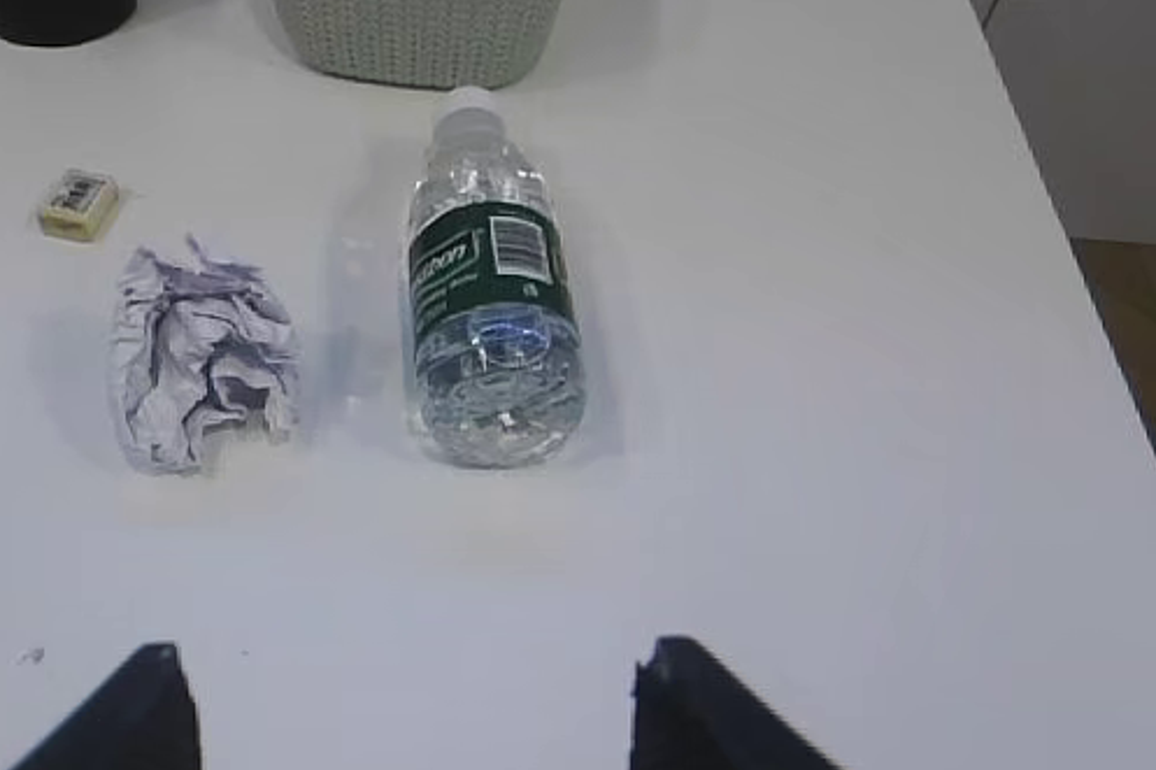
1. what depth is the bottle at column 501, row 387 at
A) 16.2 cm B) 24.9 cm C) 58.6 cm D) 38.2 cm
D
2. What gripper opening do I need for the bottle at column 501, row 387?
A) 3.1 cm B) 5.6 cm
B
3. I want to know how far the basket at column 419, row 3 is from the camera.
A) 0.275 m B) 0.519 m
B
